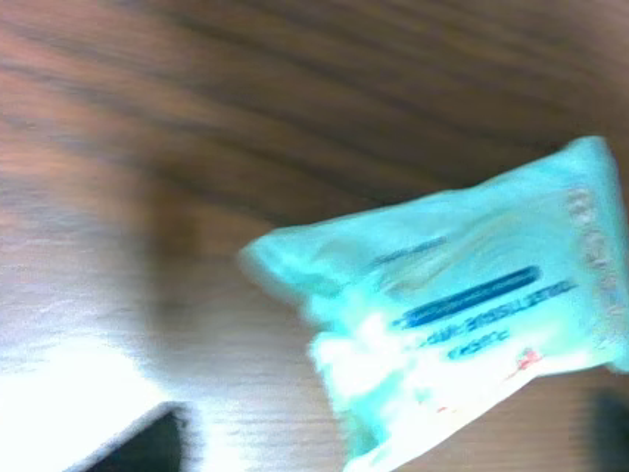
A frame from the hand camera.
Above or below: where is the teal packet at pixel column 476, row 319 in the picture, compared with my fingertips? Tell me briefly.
The teal packet at pixel column 476, row 319 appears above the fingertips in the picture.

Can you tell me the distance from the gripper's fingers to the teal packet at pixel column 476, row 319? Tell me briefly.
Estimated at 6.4 centimetres.

